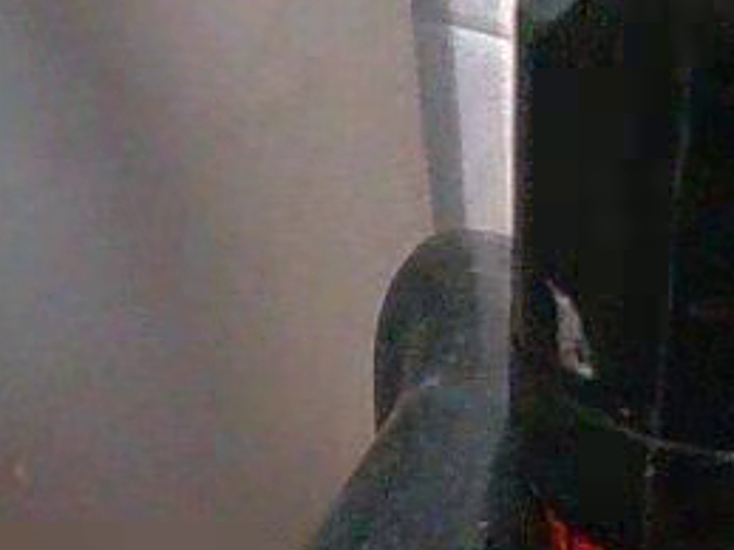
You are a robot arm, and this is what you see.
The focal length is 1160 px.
**Question:** What's the range from the camera to the spot at pixel column 732, row 432? Reply in plain English.
**Answer:** Roughly 5.8 centimetres from the viewpoint.

**Question:** Measure the spot at pixel column 310, row 128 to the spot at pixel column 26, row 165, straight line. Reply in plain English.
**Answer:** That's roughly 14.2 centimetres.

**Question:** Check whether the distance from the camera to the spot at pixel column 565, row 472 exceeds 10 centimetres.
**Answer:** no

**Question:** Find the distance between the spot at pixel column 26, row 165 and the camera. Reply in plain English.
**Answer:** I'd estimate 33.6 centimetres.

**Question:** Is distance camera to the spot at pixel column 435, row 500 smaller than 10 centimetres?
**Answer:** yes

**Question:** Work out whether the spot at pixel column 310, row 128 or the spot at pixel column 341, row 523 is the more distant one. Reply in plain English.
**Answer:** The spot at pixel column 310, row 128, it's more distant.

**Question:** So how far away from us is the spot at pixel column 389, row 389 in this picture? Reply in plain English.
**Answer:** The spot at pixel column 389, row 389 sits about 9.6 centimetres away.

**Question:** What's the 3D distance the spot at pixel column 732, row 432 to the spot at pixel column 435, row 500? Reply in plain English.
**Answer:** Somewhere around 1.8 centimetres.

